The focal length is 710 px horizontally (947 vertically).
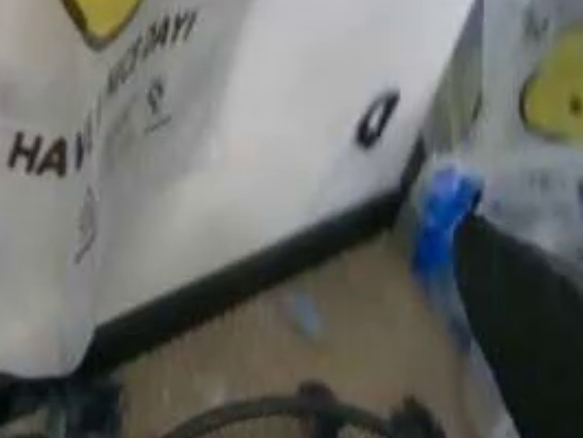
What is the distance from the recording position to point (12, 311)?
34.5 centimetres

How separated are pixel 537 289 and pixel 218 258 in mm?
598

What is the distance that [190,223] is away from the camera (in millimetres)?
638

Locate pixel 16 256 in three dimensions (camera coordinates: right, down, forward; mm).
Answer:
(-136, 14, 334)

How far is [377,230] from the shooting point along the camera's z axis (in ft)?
3.025

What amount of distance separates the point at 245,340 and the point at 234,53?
29.8 cm

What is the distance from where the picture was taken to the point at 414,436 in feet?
2.490

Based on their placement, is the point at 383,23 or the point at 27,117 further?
the point at 383,23

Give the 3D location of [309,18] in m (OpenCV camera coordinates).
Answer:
(0.011, -0.125, 0.610)

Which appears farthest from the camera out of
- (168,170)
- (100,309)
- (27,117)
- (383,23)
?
(383,23)

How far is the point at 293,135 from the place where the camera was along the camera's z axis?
0.688 metres

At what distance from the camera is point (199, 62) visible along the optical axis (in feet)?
1.586

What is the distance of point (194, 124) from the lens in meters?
0.515

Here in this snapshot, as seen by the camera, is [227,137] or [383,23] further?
[383,23]

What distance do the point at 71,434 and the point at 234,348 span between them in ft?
0.654

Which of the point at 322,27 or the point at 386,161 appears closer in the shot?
the point at 322,27

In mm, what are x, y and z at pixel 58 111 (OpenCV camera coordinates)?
(-104, -37, 306)

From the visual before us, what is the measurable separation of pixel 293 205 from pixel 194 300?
13.2cm

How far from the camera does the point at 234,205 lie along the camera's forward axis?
676mm

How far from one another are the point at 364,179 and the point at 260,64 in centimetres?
27.8

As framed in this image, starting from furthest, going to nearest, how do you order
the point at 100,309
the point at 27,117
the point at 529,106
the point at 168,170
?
the point at 529,106 → the point at 100,309 → the point at 168,170 → the point at 27,117

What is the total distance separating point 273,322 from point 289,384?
0.200 feet

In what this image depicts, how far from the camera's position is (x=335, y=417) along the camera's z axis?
28.88 inches
